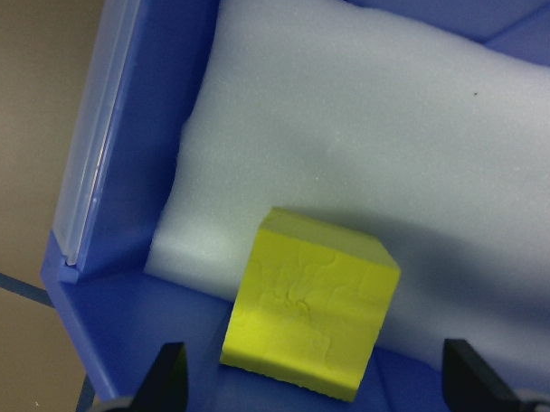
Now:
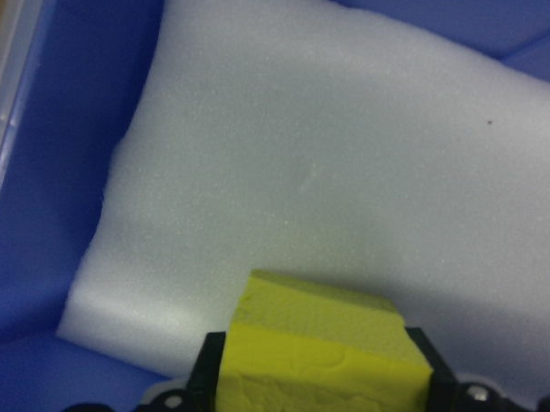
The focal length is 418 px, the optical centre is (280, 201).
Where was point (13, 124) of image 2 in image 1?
[117, 108]
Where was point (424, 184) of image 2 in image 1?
[425, 145]
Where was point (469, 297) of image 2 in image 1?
[461, 232]
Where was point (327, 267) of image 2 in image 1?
[350, 212]
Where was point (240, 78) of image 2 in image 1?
[278, 66]
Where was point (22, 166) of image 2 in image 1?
[126, 139]
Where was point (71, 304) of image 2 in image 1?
[155, 247]
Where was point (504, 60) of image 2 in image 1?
[486, 44]
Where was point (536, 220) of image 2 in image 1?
[514, 169]
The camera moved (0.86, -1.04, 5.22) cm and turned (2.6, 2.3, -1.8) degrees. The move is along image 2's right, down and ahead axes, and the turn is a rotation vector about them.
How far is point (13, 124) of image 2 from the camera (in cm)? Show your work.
In image 1: (117, 108)
Lens distortion: small
Without the rotation = (117, 108) rotated by (-2.6, -2.3, 1.8) degrees = (102, 121)
Parallax in x = 102 - 13 = 89 px
Pixels from centre = 102 - 280 = -178 px
Depth = (focal length * move right - pixels from centre * move ahead) / parallax = (418 * 0.86 - (-178) * 5.22) / 89 = (359.48 - (-929.16)) / 89 = 1288.64 / 89 = 14.5 cm
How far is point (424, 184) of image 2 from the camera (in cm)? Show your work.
In image 1: (425, 145)
Lens distortion: small
Without the rotation = (425, 145) rotated by (-2.6, -2.3, 1.8) degrees = (407, 169)
Parallax in x = 407 - 424 = -17 px
Pixels from centre = 407 - 280 = 127 px
Depth = (focal length * move right - pixels from centre * move ahead) / parallax = (418 * 0.86 - 127 * 5.22) / (-17) = (359.48 - 662.94) / (-17) = -303.46 / (-17) = 17.9 cm
